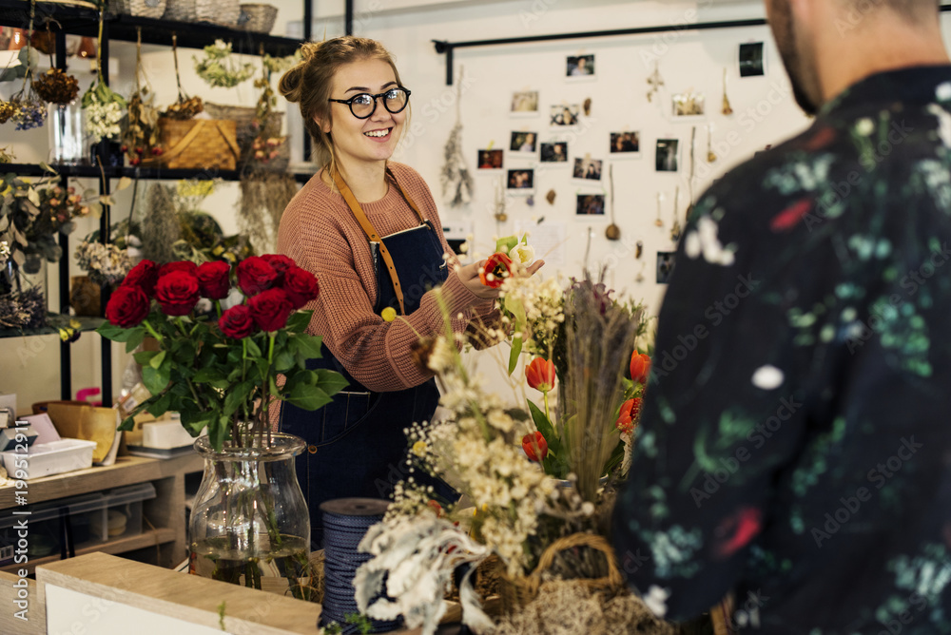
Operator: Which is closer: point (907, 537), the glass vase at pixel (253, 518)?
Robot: Point (907, 537)
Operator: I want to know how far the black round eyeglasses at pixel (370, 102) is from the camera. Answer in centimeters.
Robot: 283.3 cm
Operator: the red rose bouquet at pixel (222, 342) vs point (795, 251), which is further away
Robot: The red rose bouquet at pixel (222, 342)
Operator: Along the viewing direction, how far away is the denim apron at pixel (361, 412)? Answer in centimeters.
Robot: 286.9 cm
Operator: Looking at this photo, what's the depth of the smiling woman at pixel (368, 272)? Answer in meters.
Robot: 2.810 m
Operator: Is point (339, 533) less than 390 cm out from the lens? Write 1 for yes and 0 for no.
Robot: 1
